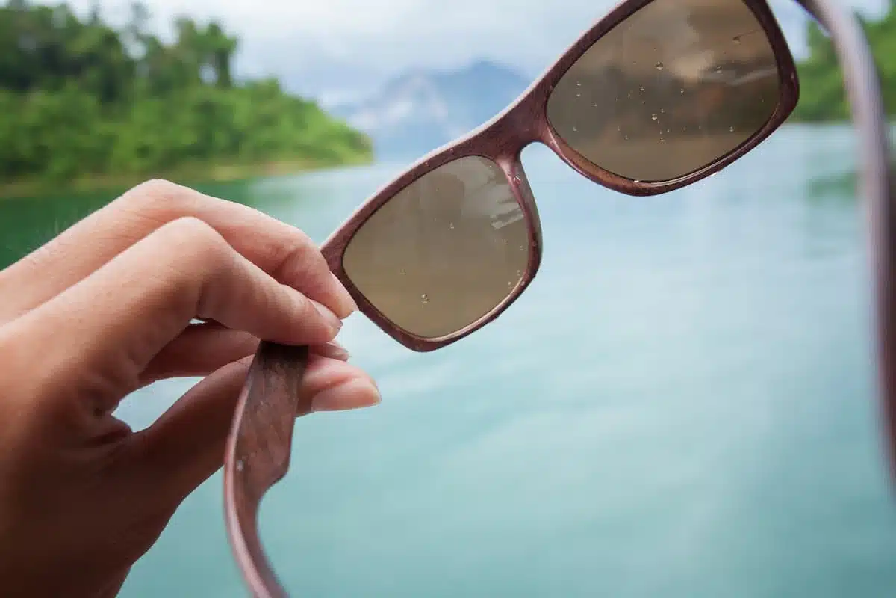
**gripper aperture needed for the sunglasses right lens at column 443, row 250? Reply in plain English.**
About 4.8 centimetres across.

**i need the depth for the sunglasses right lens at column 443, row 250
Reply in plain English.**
I'd estimate 25.0 centimetres.

